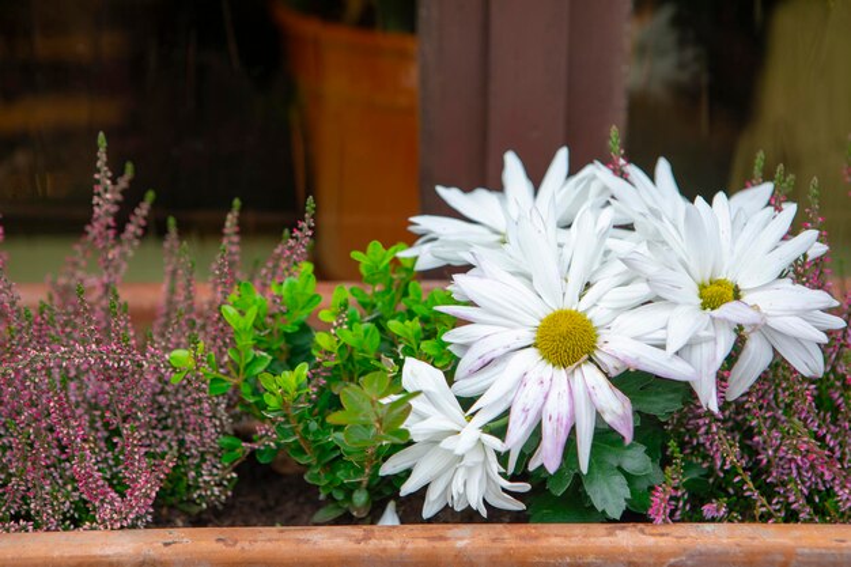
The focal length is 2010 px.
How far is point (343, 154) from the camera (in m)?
1.464
